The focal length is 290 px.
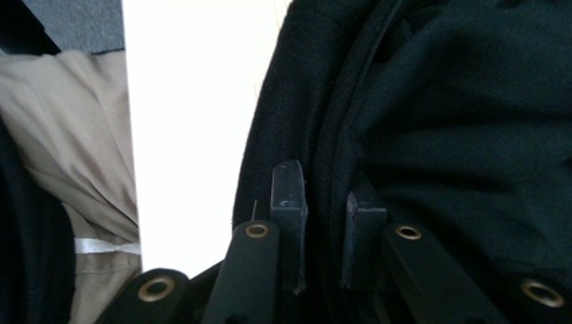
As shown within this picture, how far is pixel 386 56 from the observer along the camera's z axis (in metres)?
0.096

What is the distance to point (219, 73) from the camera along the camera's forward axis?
5.73 inches

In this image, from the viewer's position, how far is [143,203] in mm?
134

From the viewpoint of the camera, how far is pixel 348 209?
76mm

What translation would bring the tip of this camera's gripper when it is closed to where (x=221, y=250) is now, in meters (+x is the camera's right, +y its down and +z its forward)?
(-0.033, 0.028, 0.001)

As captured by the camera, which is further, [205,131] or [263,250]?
[205,131]

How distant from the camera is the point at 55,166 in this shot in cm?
23.8

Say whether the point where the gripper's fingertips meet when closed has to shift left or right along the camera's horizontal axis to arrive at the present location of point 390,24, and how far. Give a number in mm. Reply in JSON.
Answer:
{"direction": "right", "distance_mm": 24}

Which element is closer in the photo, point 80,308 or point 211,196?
point 211,196

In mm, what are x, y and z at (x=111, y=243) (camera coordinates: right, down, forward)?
(-151, 71, 252)

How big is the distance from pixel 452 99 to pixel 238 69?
0.318ft

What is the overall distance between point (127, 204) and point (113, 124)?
6.9 centimetres

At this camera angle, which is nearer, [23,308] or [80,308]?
[23,308]

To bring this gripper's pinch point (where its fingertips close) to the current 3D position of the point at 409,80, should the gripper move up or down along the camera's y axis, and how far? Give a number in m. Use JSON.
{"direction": "up", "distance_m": 0.033}

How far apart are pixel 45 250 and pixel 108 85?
0.447 feet

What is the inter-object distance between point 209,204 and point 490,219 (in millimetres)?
116

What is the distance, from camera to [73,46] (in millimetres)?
849

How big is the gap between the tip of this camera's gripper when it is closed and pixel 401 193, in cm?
3.9

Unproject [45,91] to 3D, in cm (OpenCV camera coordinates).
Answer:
(-20.0, -5.9, 24.2)

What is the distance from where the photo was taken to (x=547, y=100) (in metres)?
0.108

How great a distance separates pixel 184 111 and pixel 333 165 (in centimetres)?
9.1

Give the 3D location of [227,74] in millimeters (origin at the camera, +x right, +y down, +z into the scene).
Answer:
(-29, -43, 145)

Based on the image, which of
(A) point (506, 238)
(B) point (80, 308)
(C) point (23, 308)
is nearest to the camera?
(A) point (506, 238)

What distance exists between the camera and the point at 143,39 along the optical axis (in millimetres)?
149

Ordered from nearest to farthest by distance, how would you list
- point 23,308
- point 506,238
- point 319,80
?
point 319,80 < point 506,238 < point 23,308

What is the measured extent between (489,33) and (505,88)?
0.022 metres

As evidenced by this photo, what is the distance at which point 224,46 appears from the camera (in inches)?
5.83
